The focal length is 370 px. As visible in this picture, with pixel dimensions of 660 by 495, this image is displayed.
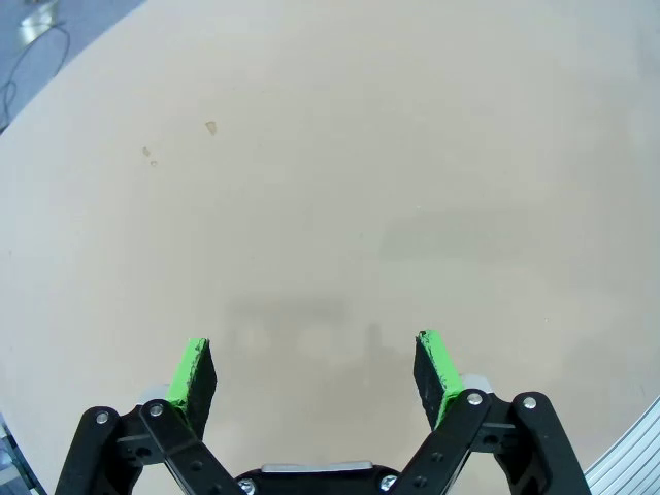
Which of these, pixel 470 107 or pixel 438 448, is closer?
pixel 438 448

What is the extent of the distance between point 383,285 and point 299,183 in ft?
0.303

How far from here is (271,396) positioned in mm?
244

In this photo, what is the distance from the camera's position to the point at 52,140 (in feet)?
0.940

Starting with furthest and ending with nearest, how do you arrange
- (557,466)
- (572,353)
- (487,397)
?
1. (572,353)
2. (487,397)
3. (557,466)

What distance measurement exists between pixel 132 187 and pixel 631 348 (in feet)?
1.418

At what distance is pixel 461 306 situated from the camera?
0.244m

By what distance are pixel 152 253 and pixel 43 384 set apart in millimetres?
167

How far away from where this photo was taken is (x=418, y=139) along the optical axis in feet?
0.856

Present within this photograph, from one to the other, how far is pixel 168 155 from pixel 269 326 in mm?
156

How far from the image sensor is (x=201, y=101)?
0.910 ft

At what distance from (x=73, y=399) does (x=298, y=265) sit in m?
0.225

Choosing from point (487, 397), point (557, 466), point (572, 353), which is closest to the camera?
point (557, 466)

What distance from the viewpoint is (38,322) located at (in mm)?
262

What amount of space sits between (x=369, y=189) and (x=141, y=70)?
237mm

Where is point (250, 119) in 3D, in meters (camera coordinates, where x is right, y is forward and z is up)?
(-0.055, 0.272, 0.105)

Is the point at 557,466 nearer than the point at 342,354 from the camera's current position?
Yes

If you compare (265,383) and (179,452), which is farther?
(265,383)

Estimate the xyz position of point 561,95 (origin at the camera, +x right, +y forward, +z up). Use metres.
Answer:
(0.206, 0.255, 0.138)

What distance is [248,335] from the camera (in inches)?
9.86

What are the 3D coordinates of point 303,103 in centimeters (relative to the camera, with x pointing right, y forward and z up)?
(-1.4, 27.1, 11.6)

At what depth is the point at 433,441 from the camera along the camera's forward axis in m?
0.083

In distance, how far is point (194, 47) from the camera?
0.941 ft
